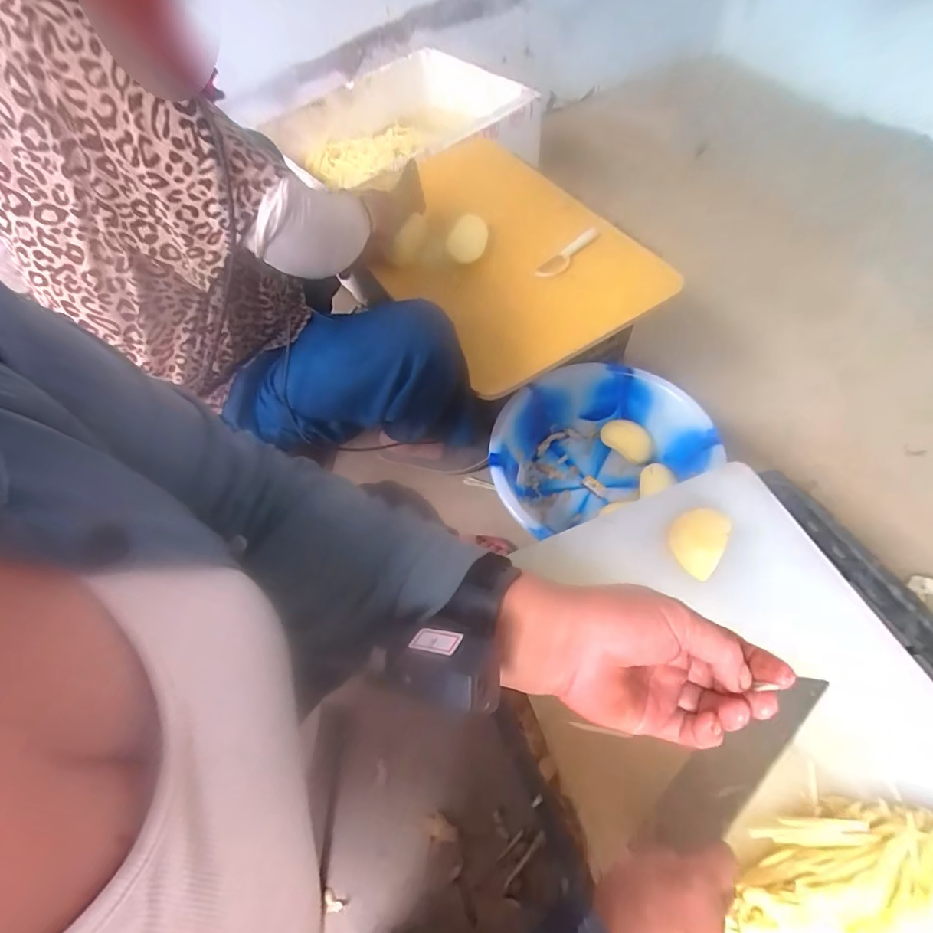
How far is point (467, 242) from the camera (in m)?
0.719
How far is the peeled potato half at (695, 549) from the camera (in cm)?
50.9
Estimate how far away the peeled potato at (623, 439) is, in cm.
87.4
